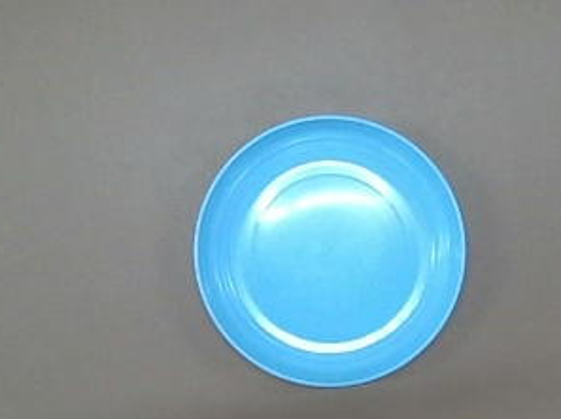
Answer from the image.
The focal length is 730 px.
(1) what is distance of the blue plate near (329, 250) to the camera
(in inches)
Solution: 21.7 inches
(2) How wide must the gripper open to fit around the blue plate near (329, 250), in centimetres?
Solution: 19.7 centimetres
